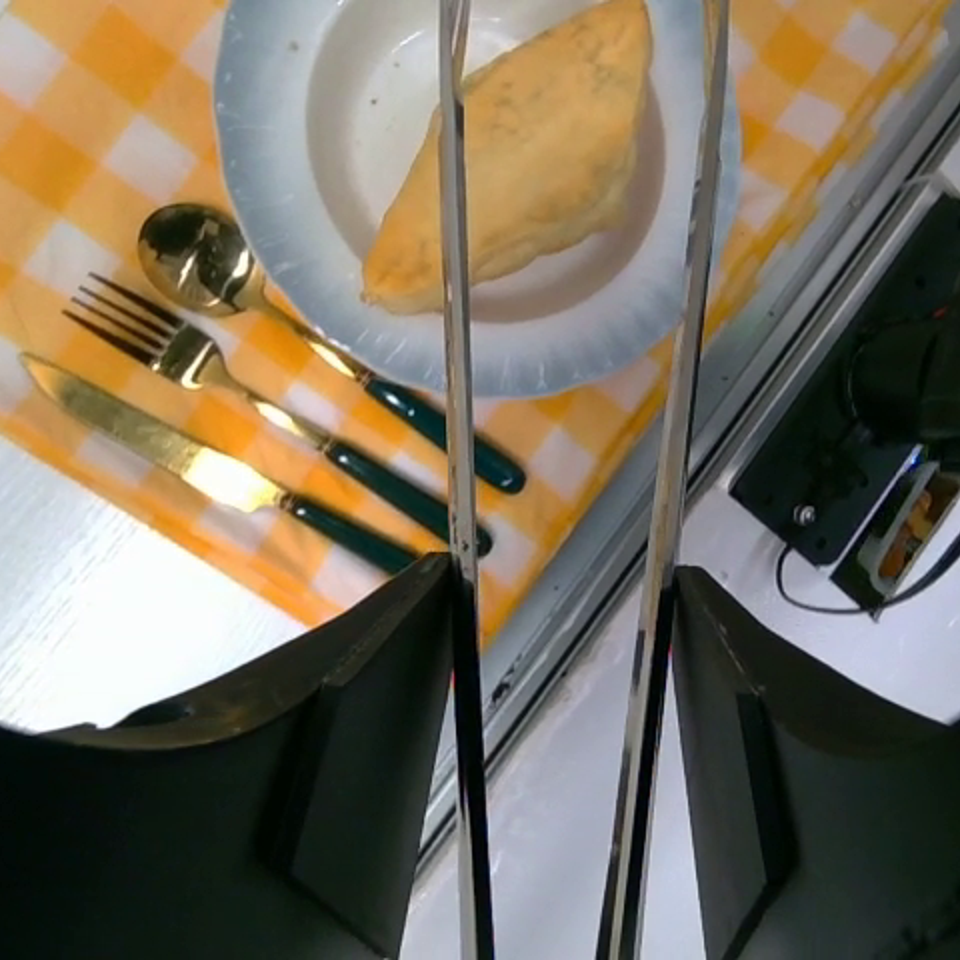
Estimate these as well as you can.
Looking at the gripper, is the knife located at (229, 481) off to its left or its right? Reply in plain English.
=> Hmm, left.
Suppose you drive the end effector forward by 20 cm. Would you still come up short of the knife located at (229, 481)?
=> No.
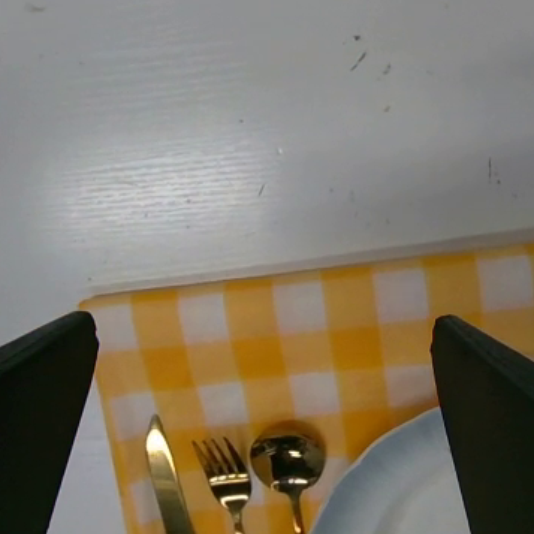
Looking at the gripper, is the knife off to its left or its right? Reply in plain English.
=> Hmm, left.
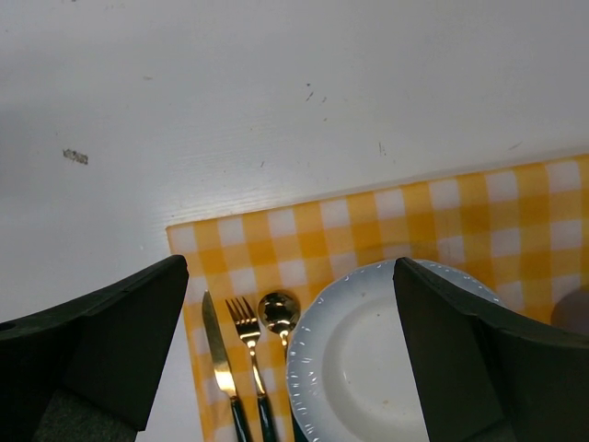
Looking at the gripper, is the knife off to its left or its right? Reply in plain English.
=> Hmm, left.
